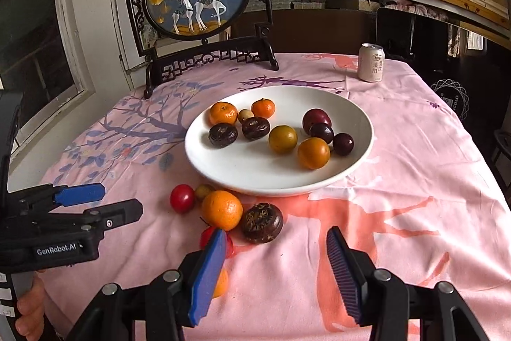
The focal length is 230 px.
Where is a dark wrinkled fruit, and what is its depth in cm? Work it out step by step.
Pixel: (262, 221)
Endpoints: (241, 232), (282, 214)
Span in pixels = √((282 − 241)² + (232 − 214)²) = 45 px
Real span ≈ 4.1 cm
Depth = focal length × real span ÷ span in pixels = 230 × 4.1 ÷ 45 = 21.0 cm
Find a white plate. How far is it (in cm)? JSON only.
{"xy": [244, 169], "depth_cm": 27.5}
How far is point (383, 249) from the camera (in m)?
0.187
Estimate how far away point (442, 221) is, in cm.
19.7
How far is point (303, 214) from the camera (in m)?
0.229
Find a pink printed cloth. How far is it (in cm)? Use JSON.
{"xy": [428, 192], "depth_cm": 22.8}
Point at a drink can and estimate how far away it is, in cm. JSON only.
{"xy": [371, 63], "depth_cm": 45.1}
